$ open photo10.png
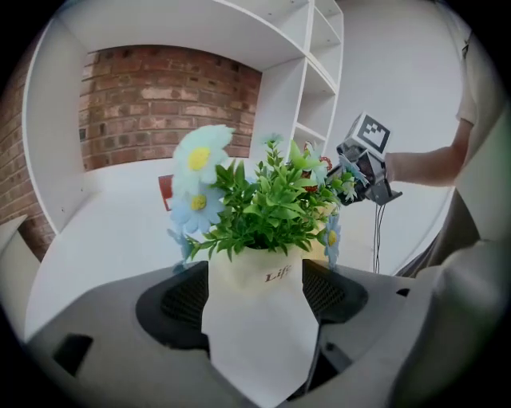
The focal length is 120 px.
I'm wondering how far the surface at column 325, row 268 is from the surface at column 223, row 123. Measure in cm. The surface at column 325, row 268 lies at a distance from the surface at column 223, row 123 of about 63.5 cm.
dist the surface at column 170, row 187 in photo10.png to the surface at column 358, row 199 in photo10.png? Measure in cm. Straight-line distance, the surface at column 170, row 187 in photo10.png to the surface at column 358, row 199 in photo10.png: 46.3 cm.
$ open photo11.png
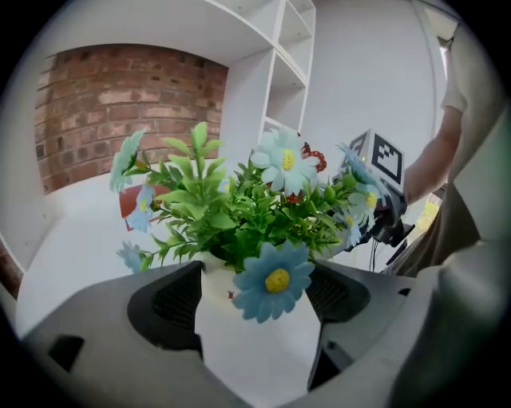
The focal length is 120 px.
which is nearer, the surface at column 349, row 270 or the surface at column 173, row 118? Between the surface at column 349, row 270 and the surface at column 173, row 118, the one closer to the camera is the surface at column 349, row 270.
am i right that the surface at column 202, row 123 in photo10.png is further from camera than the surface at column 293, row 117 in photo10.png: Yes.
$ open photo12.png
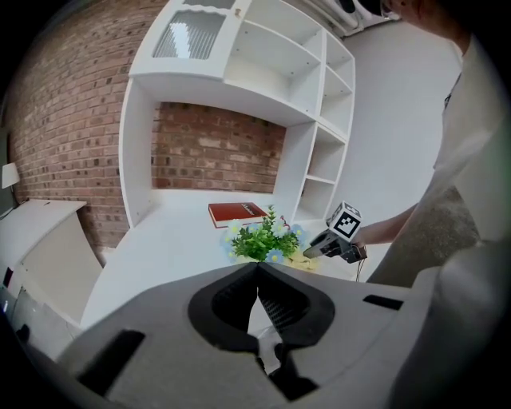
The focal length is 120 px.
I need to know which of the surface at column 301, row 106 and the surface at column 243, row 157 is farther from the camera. Comparing the surface at column 301, row 106 with the surface at column 243, row 157, the object at greater depth is the surface at column 243, row 157.
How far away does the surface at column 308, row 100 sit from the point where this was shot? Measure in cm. The distance from the camera to the surface at column 308, row 100 is 44.6 cm.
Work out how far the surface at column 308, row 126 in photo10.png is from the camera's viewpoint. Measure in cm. The distance between the lens and the surface at column 308, row 126 in photo10.png is 55.7 cm.
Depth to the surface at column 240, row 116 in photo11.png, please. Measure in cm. The surface at column 240, row 116 in photo11.png is at a depth of 37.9 cm.
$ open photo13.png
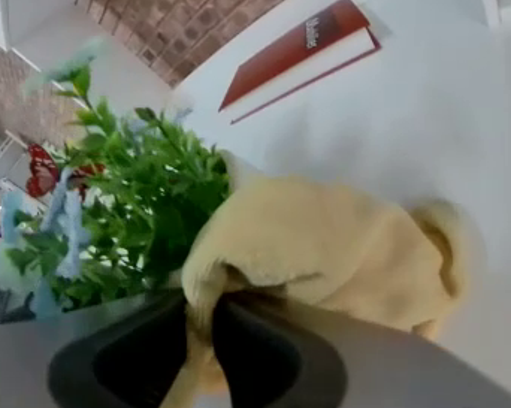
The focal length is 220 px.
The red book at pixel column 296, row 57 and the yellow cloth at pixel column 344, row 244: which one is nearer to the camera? Checking the red book at pixel column 296, row 57 against the yellow cloth at pixel column 344, row 244, the one with less depth is the yellow cloth.
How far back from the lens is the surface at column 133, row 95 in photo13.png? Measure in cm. The surface at column 133, row 95 in photo13.png sits 53.9 cm from the camera.
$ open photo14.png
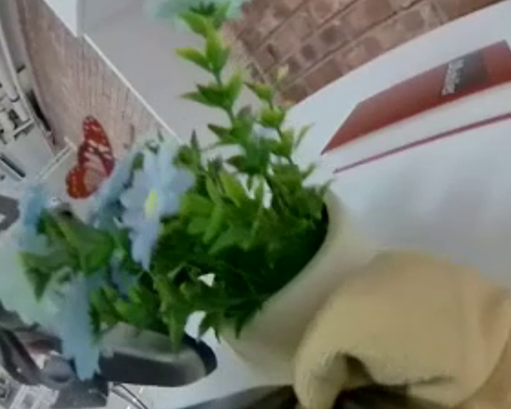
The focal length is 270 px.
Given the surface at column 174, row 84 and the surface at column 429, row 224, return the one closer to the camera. When the surface at column 174, row 84 and the surface at column 429, row 224 are compared by distance to the camera, the closer is the surface at column 429, row 224.
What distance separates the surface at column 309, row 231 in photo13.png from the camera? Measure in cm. Relative to the camera, the surface at column 309, row 231 in photo13.png sits at a depth of 11.1 cm.
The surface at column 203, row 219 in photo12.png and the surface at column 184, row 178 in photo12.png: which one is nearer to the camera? In the depth comparison of the surface at column 203, row 219 in photo12.png and the surface at column 184, row 178 in photo12.png, the closer one is the surface at column 203, row 219 in photo12.png.
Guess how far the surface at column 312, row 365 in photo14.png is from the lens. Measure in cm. In camera coordinates, the surface at column 312, row 365 in photo14.png has a depth of 8.3 cm.
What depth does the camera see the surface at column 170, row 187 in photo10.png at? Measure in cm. The picture puts the surface at column 170, row 187 in photo10.png at a depth of 28.3 cm.
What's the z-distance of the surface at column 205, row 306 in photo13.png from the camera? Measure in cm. In camera coordinates, the surface at column 205, row 306 in photo13.png has a depth of 9.6 cm.
